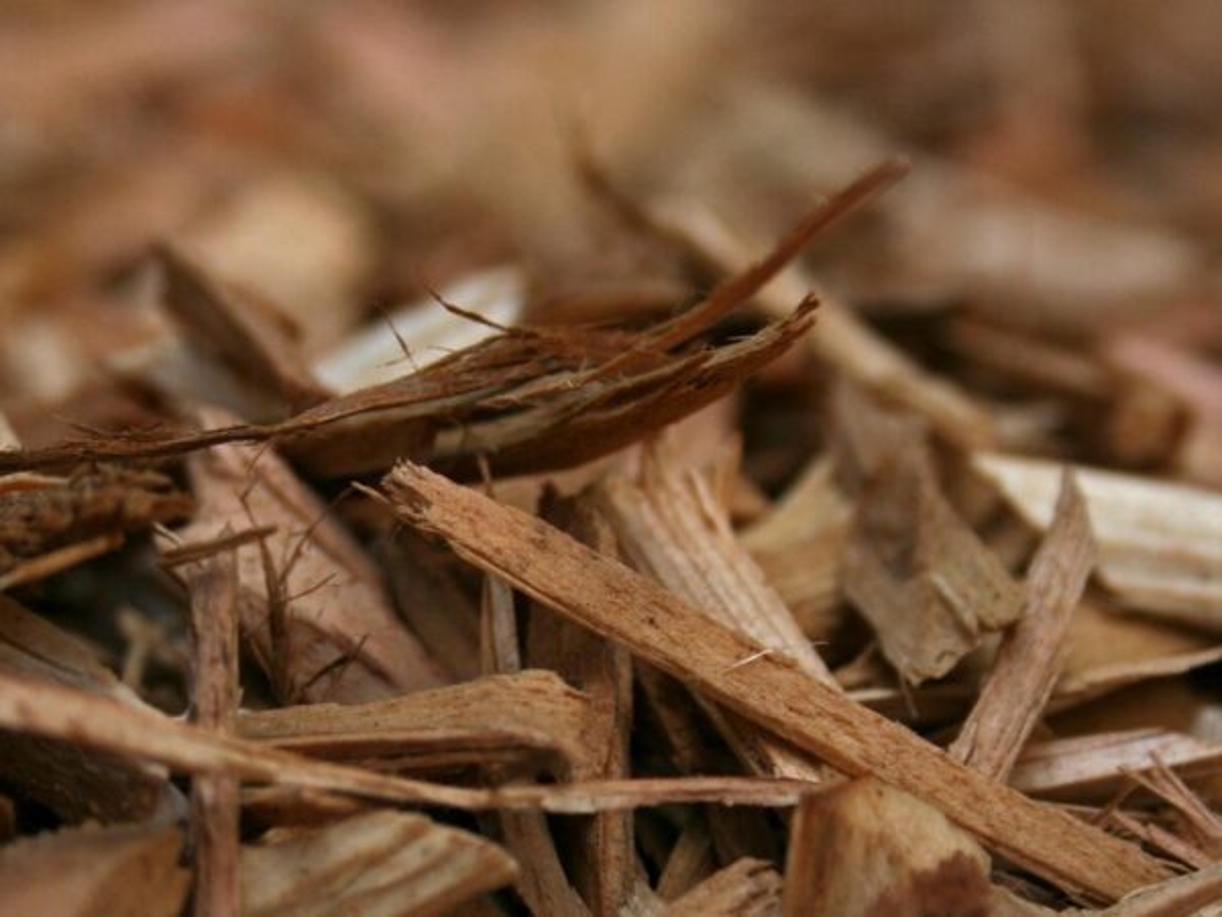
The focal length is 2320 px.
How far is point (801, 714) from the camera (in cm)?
16.6
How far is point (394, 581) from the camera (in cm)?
18.6
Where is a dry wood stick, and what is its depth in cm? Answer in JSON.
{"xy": [208, 744], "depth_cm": 15.1}
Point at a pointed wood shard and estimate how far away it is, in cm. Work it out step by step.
Position in the image: (756, 685)
Opposite edges: (390, 477), (1135, 887)
Size in the image = √((1135 - 390)² + (887 - 477)²) = 850 px
Physical size ≈ 6.1 cm
Depth = focal length × physical size / size in the image = 2320 × 6.1 / 850 = 16.6 cm
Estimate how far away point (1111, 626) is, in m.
0.194
